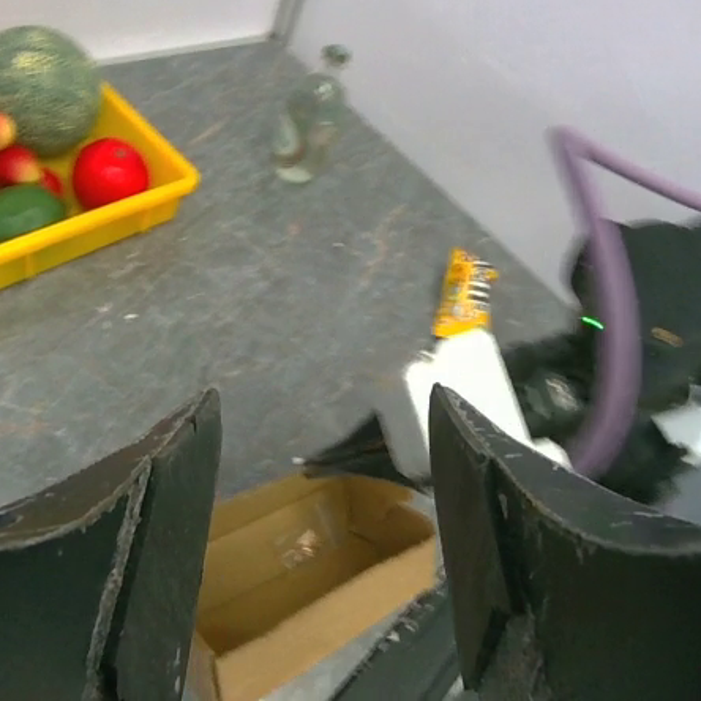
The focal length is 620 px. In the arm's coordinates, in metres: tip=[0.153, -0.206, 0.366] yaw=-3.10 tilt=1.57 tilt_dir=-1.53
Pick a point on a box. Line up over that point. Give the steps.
Box: pixel (313, 559)
Going straight down, the gripper lands at: (149, 680)
Error right in the picture ≈ 0.109 m
Error up in the picture ≈ 0.089 m
Picture right, in the arm's axes = (cos(yaw), sin(yaw)) = (cos(-3.10), sin(-3.10)) = (-0.999, -0.042)
Picture up, in the arm's axes = (-sin(yaw), cos(yaw)) = (0.042, -0.999)
Move = error right × picture right + error up × picture up = 0.109 × (-0.999, -0.042) + 0.089 × (0.042, -0.999) = (-0.105, -0.093) m
New position = tip + move = (0.153, -0.206) + (-0.105, -0.093) = (0.048, -0.299) m
Length of the move = √((-0.105)² + (-0.093)²) = 0.140 m
Lined up before the move (within 0.02 m)? 0.140 ≥ 0.02, so no
